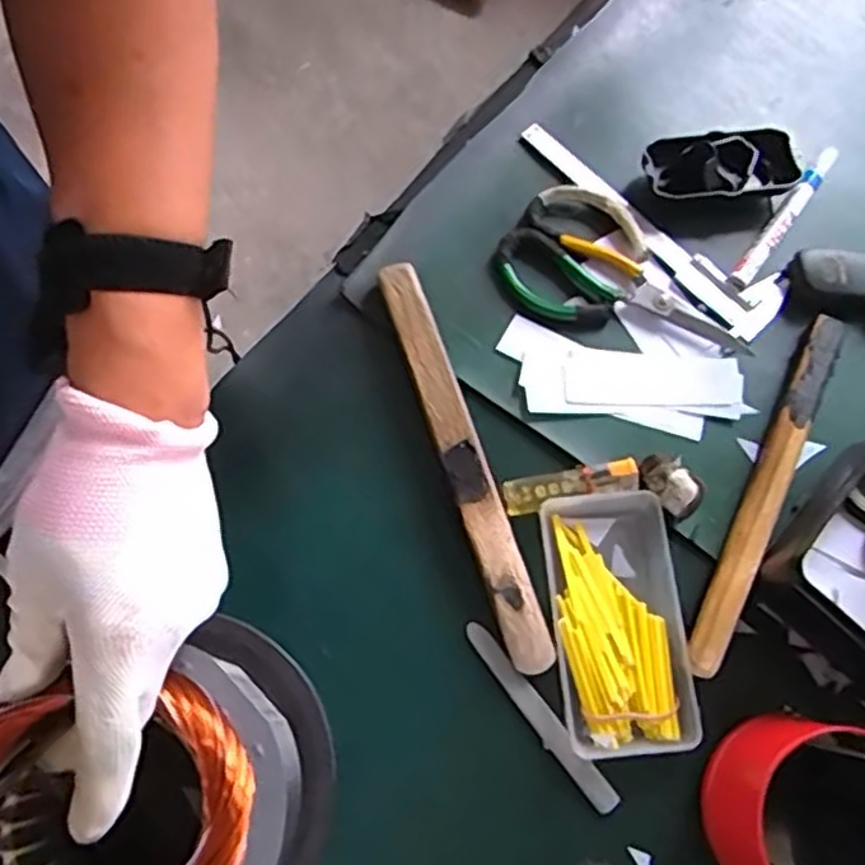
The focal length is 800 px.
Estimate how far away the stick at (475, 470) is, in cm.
52.1
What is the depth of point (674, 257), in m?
0.59
